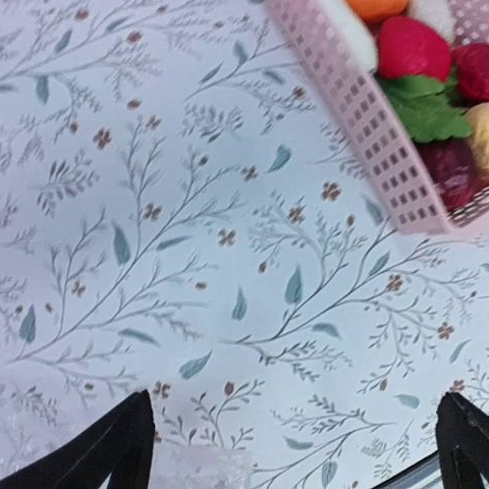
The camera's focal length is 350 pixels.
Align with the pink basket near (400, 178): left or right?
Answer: Right
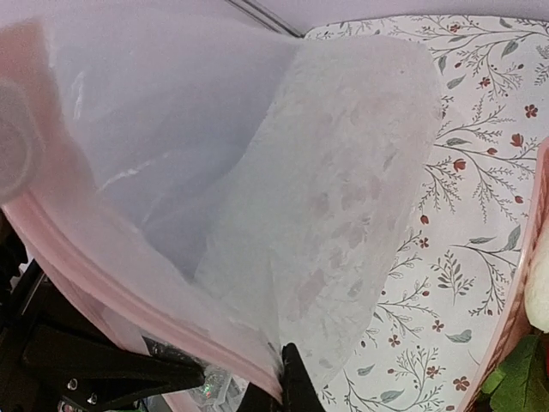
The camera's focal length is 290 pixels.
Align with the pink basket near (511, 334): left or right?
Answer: Right
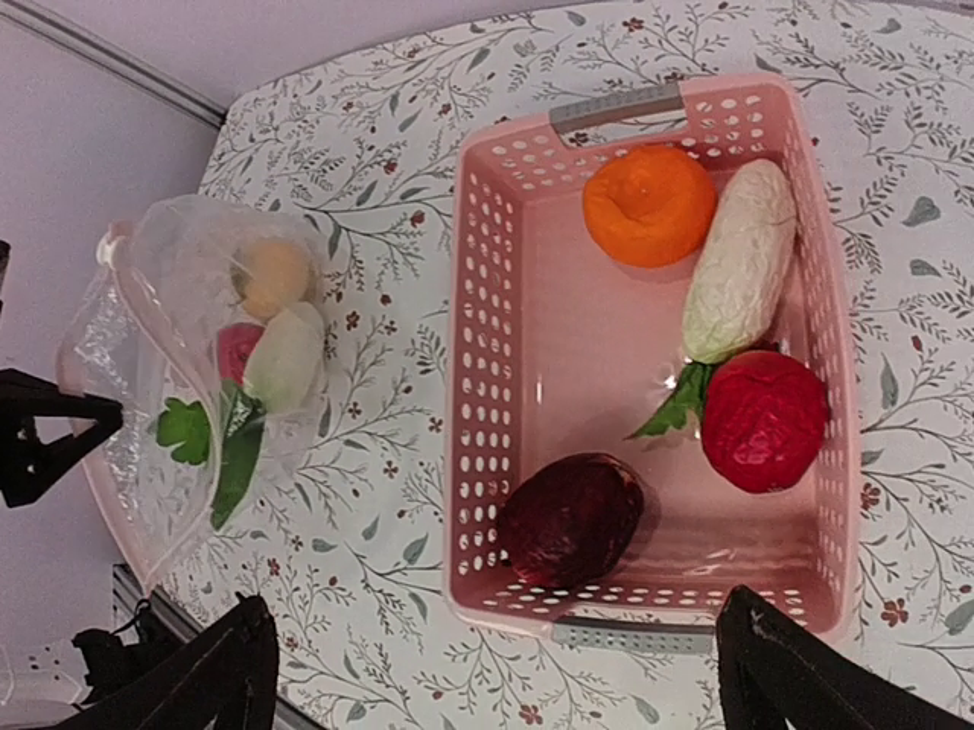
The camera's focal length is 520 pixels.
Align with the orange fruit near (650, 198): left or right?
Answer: Right
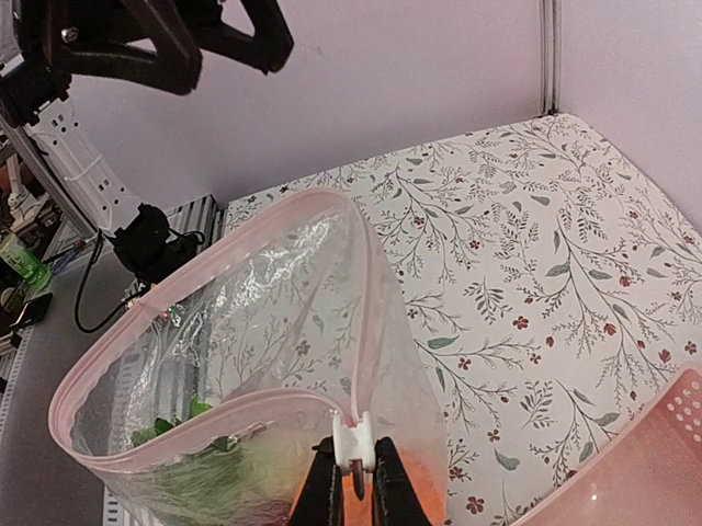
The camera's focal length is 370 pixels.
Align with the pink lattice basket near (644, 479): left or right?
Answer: Right
